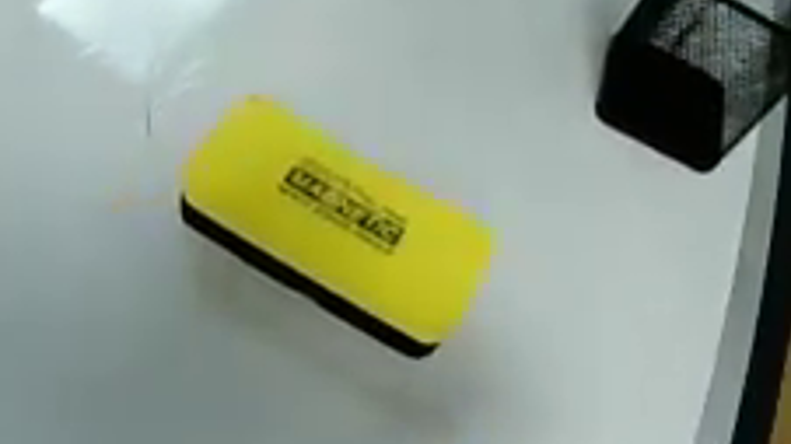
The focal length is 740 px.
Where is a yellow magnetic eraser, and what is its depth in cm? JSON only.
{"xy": [278, 194], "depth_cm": 25.3}
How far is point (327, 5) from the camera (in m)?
0.351
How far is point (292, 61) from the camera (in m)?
0.325
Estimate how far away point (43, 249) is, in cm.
23.9
